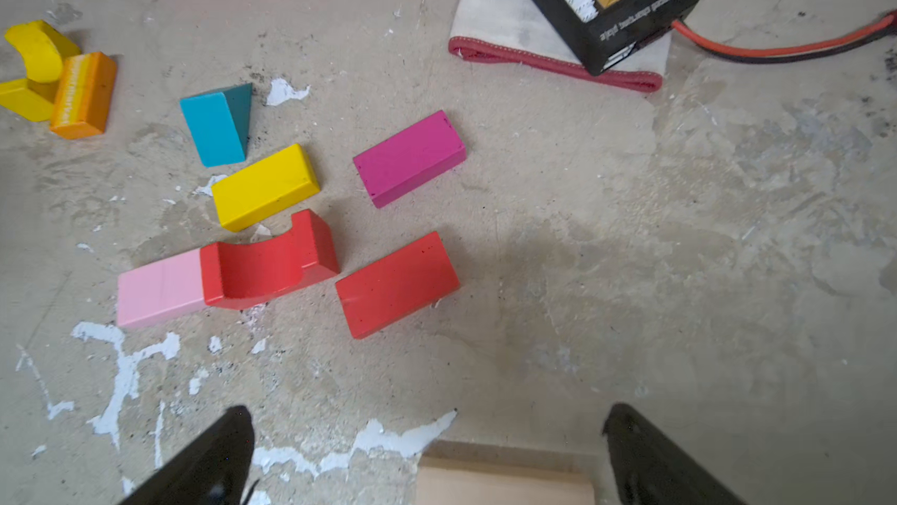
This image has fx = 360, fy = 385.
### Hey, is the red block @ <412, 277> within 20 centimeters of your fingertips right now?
Yes.

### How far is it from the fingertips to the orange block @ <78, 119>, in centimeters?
I'd put it at 30.2 centimeters.

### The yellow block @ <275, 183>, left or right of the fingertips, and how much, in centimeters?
It's 8.7 centimeters left.

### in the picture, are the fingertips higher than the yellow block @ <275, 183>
No.

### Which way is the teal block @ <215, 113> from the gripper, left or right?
Left, no doubt.

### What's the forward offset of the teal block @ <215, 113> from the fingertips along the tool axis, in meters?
That'd be 0.166 meters.

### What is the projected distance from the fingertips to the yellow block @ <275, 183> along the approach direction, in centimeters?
Still 13.8 centimeters.

